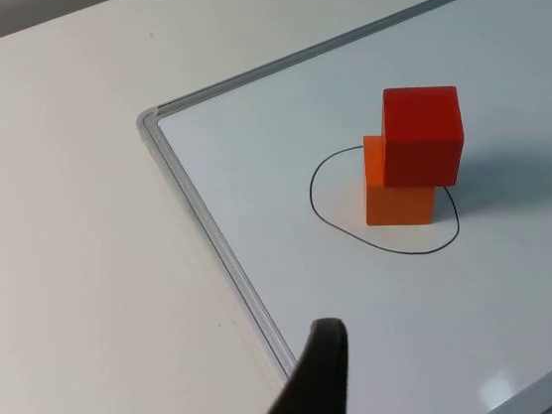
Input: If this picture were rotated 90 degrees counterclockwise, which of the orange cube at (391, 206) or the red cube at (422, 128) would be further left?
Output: The red cube
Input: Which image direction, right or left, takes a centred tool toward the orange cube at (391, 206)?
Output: Right
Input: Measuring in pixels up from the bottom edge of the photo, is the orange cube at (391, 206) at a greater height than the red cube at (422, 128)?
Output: No
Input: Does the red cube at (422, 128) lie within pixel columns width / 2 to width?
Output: Yes
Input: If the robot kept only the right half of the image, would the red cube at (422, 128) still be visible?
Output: Yes
